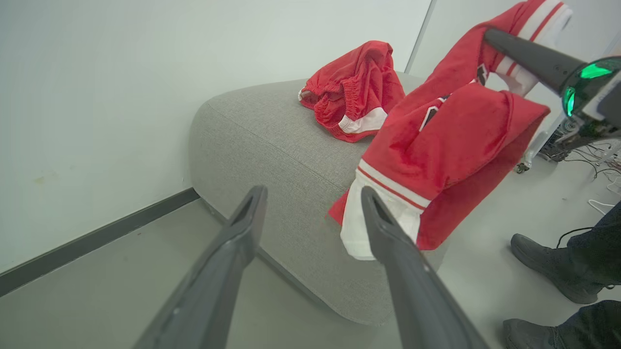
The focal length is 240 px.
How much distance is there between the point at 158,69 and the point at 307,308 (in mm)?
600

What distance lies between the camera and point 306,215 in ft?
1.275

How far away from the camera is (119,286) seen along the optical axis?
47.9 cm

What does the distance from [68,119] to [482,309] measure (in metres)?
1.029

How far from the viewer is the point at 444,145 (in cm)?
20.9

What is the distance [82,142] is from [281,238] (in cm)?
40.9

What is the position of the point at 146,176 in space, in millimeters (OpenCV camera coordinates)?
(-399, -20, 552)

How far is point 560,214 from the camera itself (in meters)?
1.095

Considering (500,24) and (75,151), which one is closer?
(500,24)

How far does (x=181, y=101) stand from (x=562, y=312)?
47.74 inches

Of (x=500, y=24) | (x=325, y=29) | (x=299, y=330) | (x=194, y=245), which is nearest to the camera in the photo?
(x=500, y=24)

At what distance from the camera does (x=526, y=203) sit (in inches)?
43.15

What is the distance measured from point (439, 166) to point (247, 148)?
12.66 inches

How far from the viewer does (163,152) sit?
0.556m

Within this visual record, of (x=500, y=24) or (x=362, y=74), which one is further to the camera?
(x=362, y=74)

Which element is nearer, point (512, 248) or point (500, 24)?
point (500, 24)

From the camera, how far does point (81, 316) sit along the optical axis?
16.54 inches

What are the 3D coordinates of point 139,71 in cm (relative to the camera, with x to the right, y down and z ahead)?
(-32.5, -21.3, 42.6)

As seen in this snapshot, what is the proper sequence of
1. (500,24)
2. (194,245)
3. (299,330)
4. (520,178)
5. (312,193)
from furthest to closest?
1. (520,178)
2. (194,245)
3. (299,330)
4. (312,193)
5. (500,24)

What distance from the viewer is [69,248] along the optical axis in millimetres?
477

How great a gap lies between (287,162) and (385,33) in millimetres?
1070

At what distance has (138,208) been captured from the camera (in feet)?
1.903

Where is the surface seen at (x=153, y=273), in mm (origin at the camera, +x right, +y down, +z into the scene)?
(-360, 203, 517)
